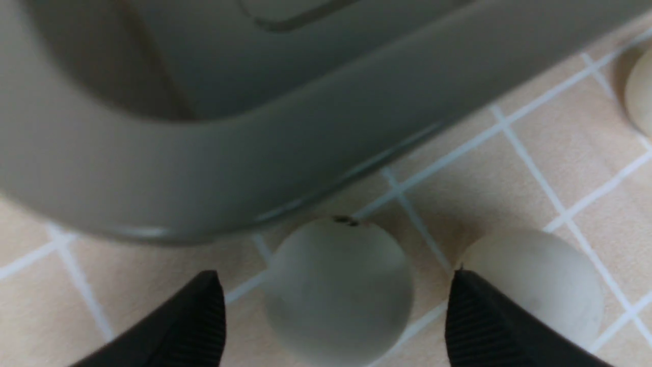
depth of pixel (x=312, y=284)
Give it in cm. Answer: 11.5 centimeters
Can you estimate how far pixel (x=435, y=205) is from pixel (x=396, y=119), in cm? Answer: 10.1 centimeters
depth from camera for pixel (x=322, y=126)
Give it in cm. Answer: 6.3 centimeters
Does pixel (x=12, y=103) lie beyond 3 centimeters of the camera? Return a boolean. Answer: true
